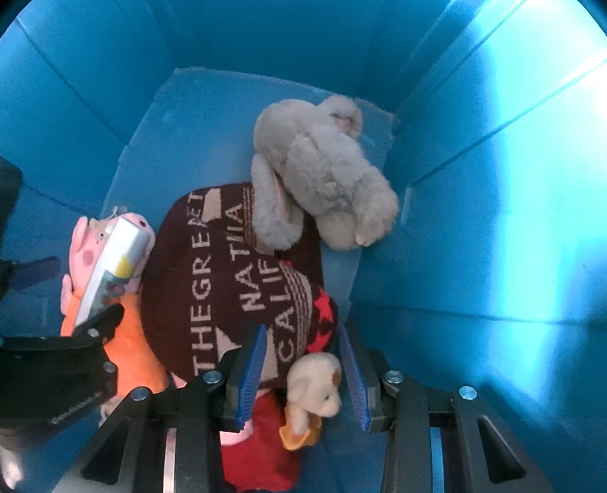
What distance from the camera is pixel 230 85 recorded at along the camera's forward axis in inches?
10.34

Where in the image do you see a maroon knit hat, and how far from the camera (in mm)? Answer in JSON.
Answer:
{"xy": [227, 278], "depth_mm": 176}

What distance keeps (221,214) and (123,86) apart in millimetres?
213

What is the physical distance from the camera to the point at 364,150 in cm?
26.4

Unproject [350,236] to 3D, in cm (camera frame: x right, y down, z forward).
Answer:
(4.1, -0.9, 21.8)

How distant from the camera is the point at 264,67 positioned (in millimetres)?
253

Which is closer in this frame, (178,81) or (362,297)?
(362,297)

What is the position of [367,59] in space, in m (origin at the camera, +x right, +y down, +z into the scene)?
(0.067, -0.201, 0.208)

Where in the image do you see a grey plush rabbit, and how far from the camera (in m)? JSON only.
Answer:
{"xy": [321, 177], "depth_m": 0.180}

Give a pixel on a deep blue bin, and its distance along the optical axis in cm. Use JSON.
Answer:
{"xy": [492, 189], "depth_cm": 9.9}

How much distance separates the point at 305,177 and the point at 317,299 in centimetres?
9.6

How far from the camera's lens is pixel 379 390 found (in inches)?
2.73

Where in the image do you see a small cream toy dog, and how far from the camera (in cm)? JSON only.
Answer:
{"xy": [315, 386], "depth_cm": 16.4}

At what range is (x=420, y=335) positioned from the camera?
12.5 centimetres

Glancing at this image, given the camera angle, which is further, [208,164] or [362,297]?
[208,164]

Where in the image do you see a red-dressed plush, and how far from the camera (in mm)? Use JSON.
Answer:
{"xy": [264, 454], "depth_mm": 149}

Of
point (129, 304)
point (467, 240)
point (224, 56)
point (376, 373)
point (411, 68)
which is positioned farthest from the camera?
point (224, 56)

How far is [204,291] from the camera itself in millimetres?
170

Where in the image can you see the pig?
[84,250]

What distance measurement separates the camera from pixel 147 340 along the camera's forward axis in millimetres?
162

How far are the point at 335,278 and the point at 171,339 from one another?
16.0 centimetres

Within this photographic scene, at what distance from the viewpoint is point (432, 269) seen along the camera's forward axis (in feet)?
0.444

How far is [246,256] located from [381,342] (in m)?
0.120
